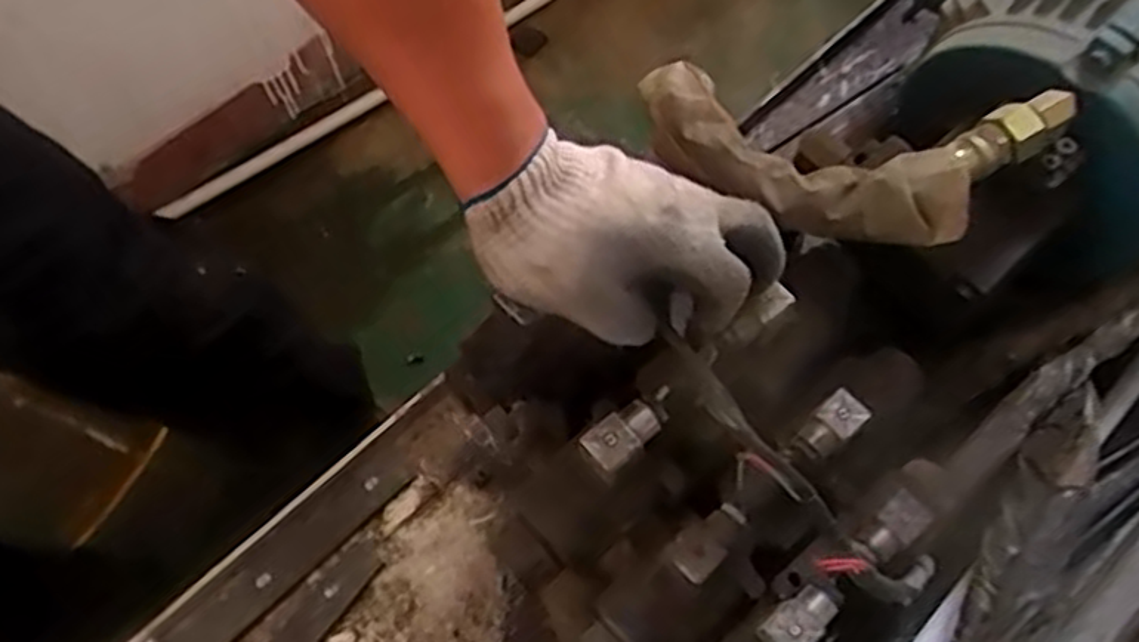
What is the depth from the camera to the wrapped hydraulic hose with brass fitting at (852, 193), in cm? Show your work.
Edge pixels: (637, 86), (1070, 118)
Real span parallel to the image plane ≈ 25.8 cm
Apparent span = √((1070 − 637)² + (118 − 86)²) = 434 px
Focal length ≈ 940 px
Distance from the camera = focal length × real span / apparent span = 940 × 25.8 / 434 = 55.9 cm
